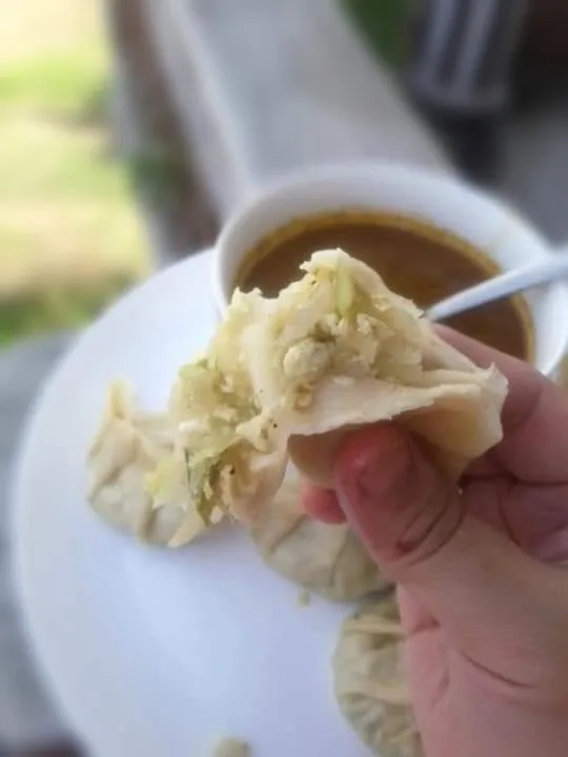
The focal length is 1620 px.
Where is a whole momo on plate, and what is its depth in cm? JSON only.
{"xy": [130, 472], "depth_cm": 49.1}
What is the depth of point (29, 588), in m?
0.48
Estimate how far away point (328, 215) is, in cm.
51.3
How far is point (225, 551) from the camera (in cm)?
48.0
